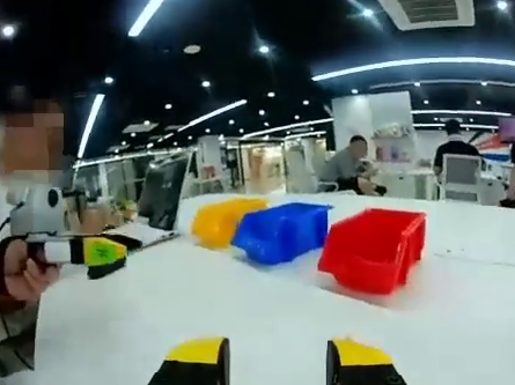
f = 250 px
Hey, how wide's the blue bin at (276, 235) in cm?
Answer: 18.0 cm.
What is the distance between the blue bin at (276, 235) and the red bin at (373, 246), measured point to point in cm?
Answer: 16.5 cm.
